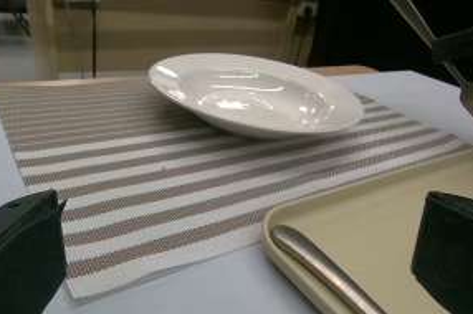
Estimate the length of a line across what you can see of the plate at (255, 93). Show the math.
Real size ≈ 19.9 cm
Opposite edges: (151, 79), (363, 115)
Size in pixels = sqrt((363 - 151)^2 + (115 - 79)^2) = 215 px
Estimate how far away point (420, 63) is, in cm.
125.5
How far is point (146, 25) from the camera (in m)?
1.470
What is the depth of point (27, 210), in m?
0.078
